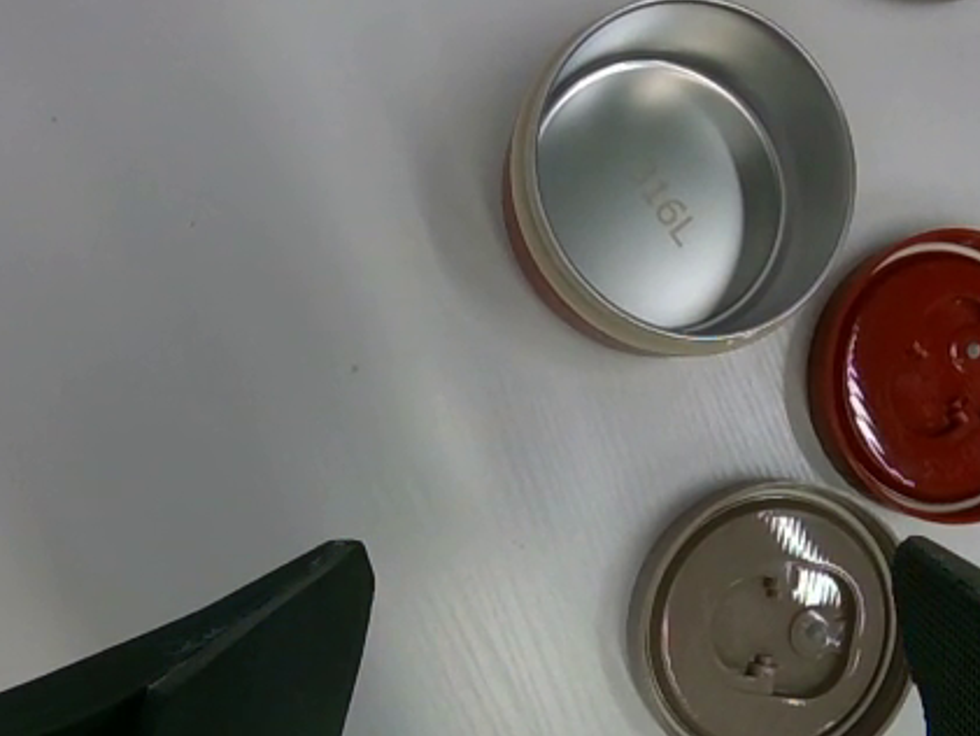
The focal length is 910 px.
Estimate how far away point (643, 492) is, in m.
0.340
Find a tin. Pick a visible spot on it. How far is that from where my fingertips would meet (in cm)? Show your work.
Where the fingertips would meet: pixel (623, 561), depth ≈ 14.9 cm
Tin: pixel (680, 157), depth ≈ 33.3 cm
Forward = object depth − fingertip depth = 33.3 − 14.9 = 18.4 cm
Right of the fingertips ≈ 2.2 cm
Down from the fingertips ≈ -12.4 cm
Total distance = √(forward² + right² + down²) = √(18.4² + 2.2² + (-12.4)²) = 22.3 cm
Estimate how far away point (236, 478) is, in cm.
30.1
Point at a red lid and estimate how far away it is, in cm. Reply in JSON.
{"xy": [943, 378], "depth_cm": 36.8}
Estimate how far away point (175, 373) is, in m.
0.295
